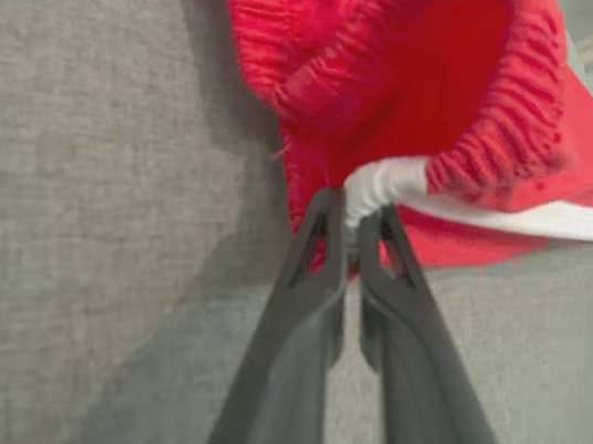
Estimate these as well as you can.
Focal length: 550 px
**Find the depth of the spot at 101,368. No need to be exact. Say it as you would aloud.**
Nine centimetres.

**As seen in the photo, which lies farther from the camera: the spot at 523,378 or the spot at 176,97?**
The spot at 523,378.

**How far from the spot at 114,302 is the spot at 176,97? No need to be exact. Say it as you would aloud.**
Four centimetres.

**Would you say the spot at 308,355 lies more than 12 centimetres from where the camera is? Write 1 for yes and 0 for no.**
0

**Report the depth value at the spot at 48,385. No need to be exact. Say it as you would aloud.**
Eight centimetres.

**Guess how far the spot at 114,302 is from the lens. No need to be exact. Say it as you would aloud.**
Nine centimetres.

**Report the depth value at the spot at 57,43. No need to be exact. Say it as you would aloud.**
Nine centimetres.

